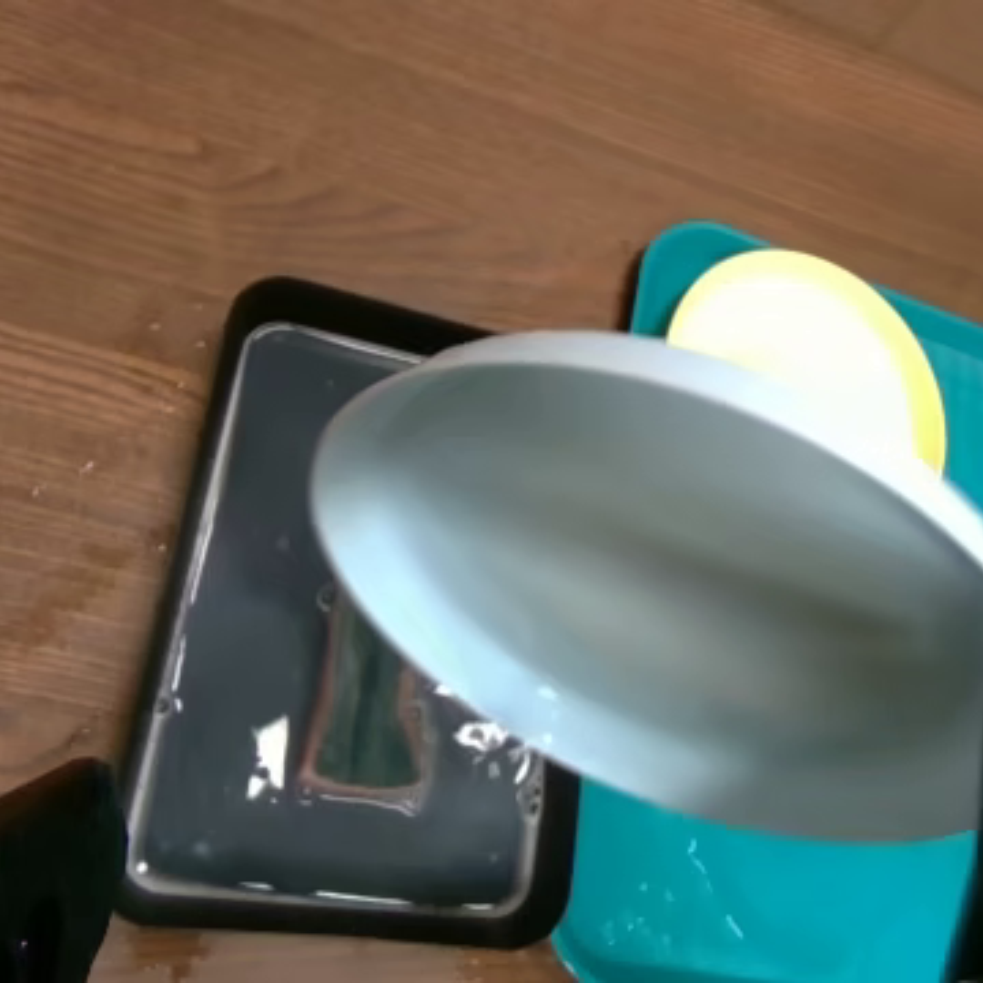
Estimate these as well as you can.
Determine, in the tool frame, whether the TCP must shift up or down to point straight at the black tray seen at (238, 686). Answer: Down
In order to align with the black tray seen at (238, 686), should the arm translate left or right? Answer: Left
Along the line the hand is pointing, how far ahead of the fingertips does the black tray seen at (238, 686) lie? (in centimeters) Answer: 23.4cm
